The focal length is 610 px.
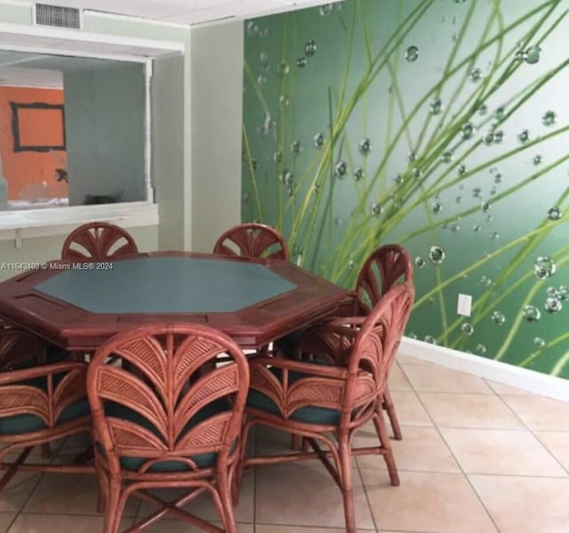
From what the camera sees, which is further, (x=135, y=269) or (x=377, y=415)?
(x=135, y=269)

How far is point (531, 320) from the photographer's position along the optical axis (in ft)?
10.9

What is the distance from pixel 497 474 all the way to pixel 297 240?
7.68ft

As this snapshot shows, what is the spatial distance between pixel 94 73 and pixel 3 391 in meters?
3.83

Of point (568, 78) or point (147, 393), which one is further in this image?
point (568, 78)

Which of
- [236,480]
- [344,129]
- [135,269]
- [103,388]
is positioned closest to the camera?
[103,388]

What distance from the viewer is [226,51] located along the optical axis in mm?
4750

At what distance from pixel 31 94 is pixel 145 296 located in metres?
3.09

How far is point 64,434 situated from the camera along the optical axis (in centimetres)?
208

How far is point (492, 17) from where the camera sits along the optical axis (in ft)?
10.7

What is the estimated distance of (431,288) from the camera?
3.74 metres

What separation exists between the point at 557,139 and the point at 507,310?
0.96m

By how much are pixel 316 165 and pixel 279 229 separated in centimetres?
61

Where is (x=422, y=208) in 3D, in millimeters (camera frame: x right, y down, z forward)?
(845, -353, 3715)

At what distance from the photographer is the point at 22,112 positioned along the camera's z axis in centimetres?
468

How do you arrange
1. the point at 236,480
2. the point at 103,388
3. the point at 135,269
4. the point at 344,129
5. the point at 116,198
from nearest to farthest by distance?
the point at 103,388 < the point at 236,480 < the point at 135,269 < the point at 344,129 < the point at 116,198

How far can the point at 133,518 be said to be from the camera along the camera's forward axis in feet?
7.26

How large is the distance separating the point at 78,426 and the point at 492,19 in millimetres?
2868

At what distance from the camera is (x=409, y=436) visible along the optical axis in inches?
114

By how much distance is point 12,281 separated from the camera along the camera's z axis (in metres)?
2.63

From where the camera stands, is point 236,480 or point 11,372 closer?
point 11,372

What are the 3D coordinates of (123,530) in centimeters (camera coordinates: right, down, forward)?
(-57, 93, 214)

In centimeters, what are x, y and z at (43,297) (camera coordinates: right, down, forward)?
(-94, 12, 237)
